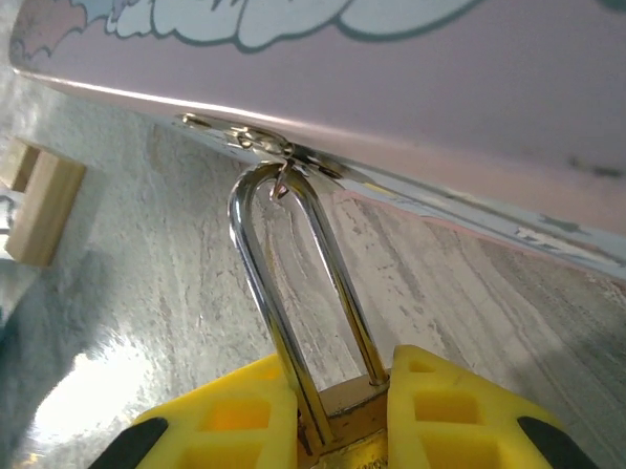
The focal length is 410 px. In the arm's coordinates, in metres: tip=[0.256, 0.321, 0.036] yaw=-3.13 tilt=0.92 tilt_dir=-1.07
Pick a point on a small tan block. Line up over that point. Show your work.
Small tan block: at (42, 207)
Going straight down, the gripper lands at: (341, 372)
Error right in the picture ≈ -0.190 m
Error up in the picture ≈ 0.082 m
Picture right, in the arm's axes = (cos(yaw), sin(yaw)) = (cos(-3.13), sin(-3.13)) = (-1.000, -0.012)
Picture up, in the arm's axes = (-sin(yaw), cos(yaw)) = (0.012, -1.000)
Move = error right · picture right + error up · picture up = -0.190 · (-1.000, -0.012) + 0.082 · (0.012, -1.000) = (0.191, -0.080) m
Target = tip + move = (0.256, 0.321) + (0.191, -0.080) = (0.447, 0.241) m
Distance to move = √(0.191² + (-0.080)²) = 0.207 m
Lined up already (within 0.02 m)? 0.207 ≥ 0.02, so no
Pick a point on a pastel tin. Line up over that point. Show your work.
Pastel tin: at (419, 60)
Going straight down, the gripper lands at: (341, 372)
Error right in the picture ≈ 0.042 m
Error up in the picture ≈ 0.030 m
Picture right, in the arm's axes = (cos(yaw), sin(yaw)) = (cos(-3.13), sin(-3.13)) = (-1.000, -0.012)
Picture up, in the arm's axes = (-sin(yaw), cos(yaw)) = (0.012, -1.000)
Move = error right · picture right + error up · picture up = 0.042 · (-1.000, -0.012) + 0.030 · (0.012, -1.000) = (-0.042, -0.031) m
Target = tip + move = (0.256, 0.321) + (-0.042, -0.031) = (0.214, 0.290) m
Distance to move = √((-0.042)² + (-0.031)²) = 0.052 m
Lined up already (within 0.02 m)? 0.052 ≥ 0.02, so no
